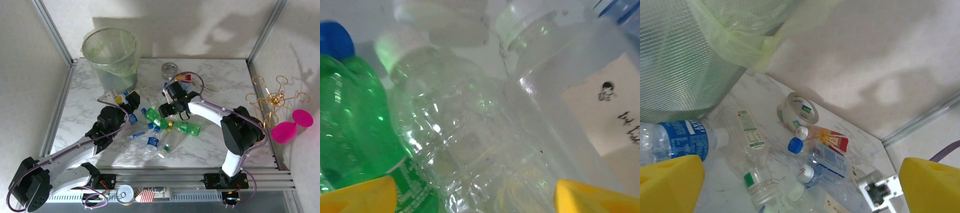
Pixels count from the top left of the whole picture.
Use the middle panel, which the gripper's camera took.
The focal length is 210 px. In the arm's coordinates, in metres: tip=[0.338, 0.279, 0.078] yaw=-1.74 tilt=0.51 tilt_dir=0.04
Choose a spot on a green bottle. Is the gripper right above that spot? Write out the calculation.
Green bottle: at (345, 122)
Going straight down, the gripper lands at: (475, 189)
Gap right in the image ≈ -0.078 m
Gap up in the image ≈ 0.029 m
Image right, in the arm's axes = (cos(yaw), sin(yaw)) = (cos(-1.74), sin(-1.74)) = (-0.168, -0.986)
Image up, in the arm's axes = (-sin(yaw), cos(yaw)) = (0.986, -0.168)
Move = gap right * image right + gap up * image up = -0.078 * (-0.168, -0.986) + 0.029 * (0.986, -0.168) = (0.042, 0.072) m
Target = tip + move = (0.338, 0.279) + (0.042, 0.072) = (0.380, 0.351) m
Distance to move = sqrt(0.042^2 + 0.072^2) = 0.083 m
Lined up (within 0.02 m)? 0.083 >= 0.02, so no
